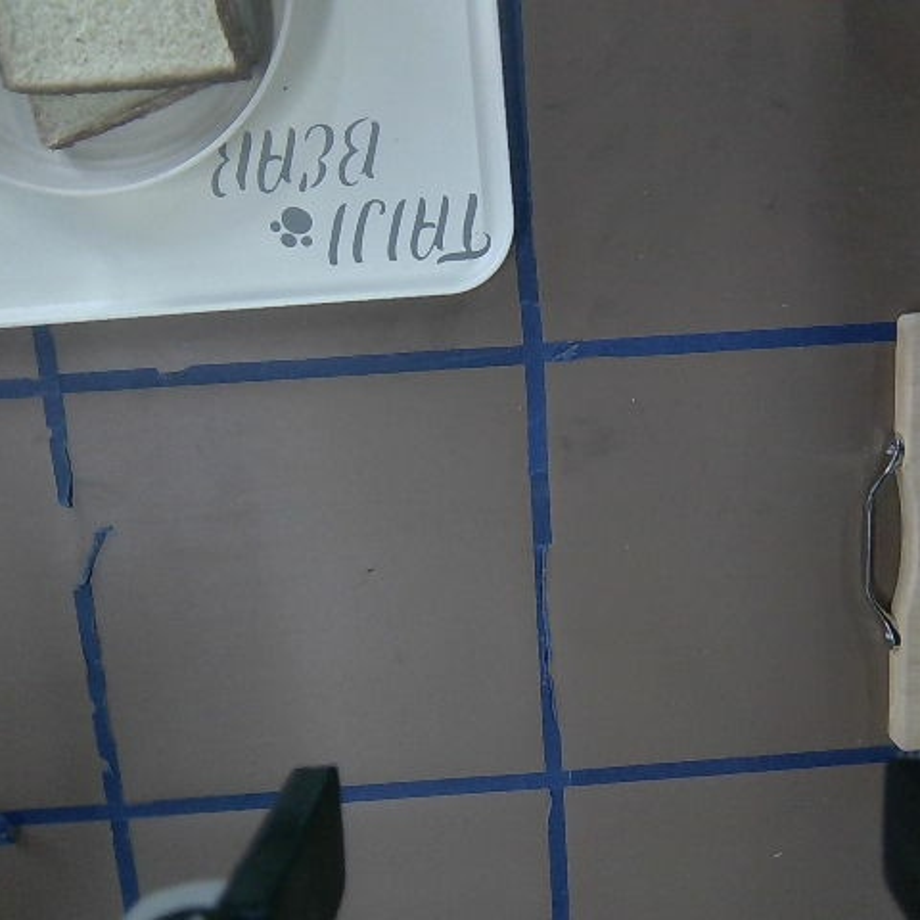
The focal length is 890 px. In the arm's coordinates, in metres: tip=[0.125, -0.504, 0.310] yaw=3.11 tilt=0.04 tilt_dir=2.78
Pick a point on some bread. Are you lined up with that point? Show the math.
Bread: pixel (58, 46)
Spot straight below the gripper: (541, 496)
Error right in the picture ≈ -0.209 m
Error up in the picture ≈ 0.215 m
Picture right, in the arm's axes = (cos(yaw), sin(yaw)) = (cos(3.11), sin(3.11)) = (-1.000, 0.032)
Picture up, in the arm's axes = (-sin(yaw), cos(yaw)) = (-0.032, -1.000)
Move = error right * picture right + error up * picture up = -0.209 * (-1.000, 0.032) + 0.215 * (-0.032, -1.000) = (0.202, -0.222) m
New position = tip + move = (0.125, -0.504) + (0.202, -0.222) = (0.327, -0.726) m
Length of the move = sqrt(0.202^2 + (-0.222)^2) = 0.300 m
Lined up (within 0.02 m)? 0.300 >= 0.02, so no
